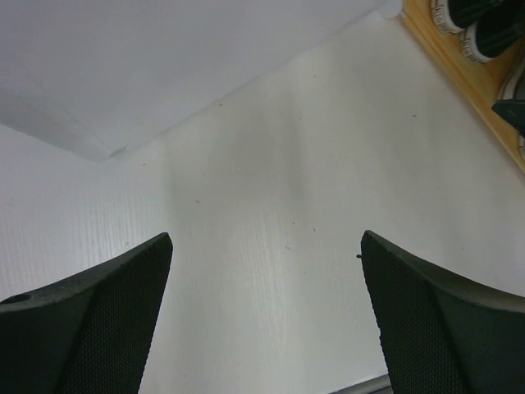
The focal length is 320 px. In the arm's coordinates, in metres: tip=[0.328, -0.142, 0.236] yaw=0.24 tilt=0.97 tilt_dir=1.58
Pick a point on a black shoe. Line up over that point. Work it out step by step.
Black shoe: at (453, 16)
Where the gripper would land: (204, 225)
Offset right in the picture ≈ 0.306 m
Offset up in the picture ≈ 0.266 m
Picture right, in the arm's axes = (cos(yaw), sin(yaw)) = (cos(0.24), sin(0.24)) = (0.971, 0.238)
Picture up, in the arm's axes = (-sin(yaw), cos(yaw)) = (-0.238, 0.971)
Move = offset right * picture right + offset up * picture up = 0.306 * (0.971, 0.238) + 0.266 * (-0.238, 0.971) = (0.234, 0.331) m
Target = tip + move = (0.328, -0.142) + (0.234, 0.331) = (0.562, 0.189) m
Length of the move = sqrt(0.234^2 + 0.331^2) = 0.405 m
Already lined up (within 0.02 m)? 0.405 >= 0.02, so no
